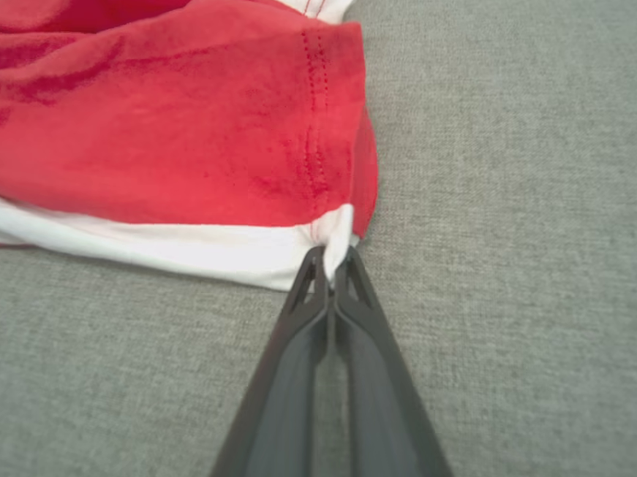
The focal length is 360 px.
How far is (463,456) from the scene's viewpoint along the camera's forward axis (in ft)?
0.26

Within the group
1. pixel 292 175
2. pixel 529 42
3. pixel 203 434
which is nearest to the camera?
pixel 203 434

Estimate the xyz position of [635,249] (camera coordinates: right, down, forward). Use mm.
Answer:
(88, 3, 98)

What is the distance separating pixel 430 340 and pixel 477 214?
43 mm

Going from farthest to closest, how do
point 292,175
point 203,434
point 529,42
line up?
point 529,42, point 292,175, point 203,434

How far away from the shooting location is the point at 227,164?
122 millimetres

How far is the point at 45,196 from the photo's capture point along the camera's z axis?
12.8 cm

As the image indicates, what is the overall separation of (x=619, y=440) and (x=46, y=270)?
0.17 m

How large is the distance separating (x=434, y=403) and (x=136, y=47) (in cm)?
16.0

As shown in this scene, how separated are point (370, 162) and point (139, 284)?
83mm

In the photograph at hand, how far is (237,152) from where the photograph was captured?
121mm

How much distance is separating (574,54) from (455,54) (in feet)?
0.16

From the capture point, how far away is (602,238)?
0.10 meters

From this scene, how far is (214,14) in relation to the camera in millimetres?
127

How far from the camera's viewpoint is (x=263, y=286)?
0.355ft

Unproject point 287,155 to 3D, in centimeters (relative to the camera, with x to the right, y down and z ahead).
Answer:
(-1.0, -2.7, 11.5)

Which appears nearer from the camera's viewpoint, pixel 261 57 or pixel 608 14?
pixel 261 57

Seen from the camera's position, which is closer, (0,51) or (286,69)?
(286,69)

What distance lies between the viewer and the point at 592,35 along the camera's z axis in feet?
0.51

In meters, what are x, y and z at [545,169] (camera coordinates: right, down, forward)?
(0.074, -0.023, 0.116)

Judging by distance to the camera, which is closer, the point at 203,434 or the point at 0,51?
the point at 203,434

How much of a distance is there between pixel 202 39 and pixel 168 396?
0.12m

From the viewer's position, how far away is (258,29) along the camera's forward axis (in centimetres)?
12.1
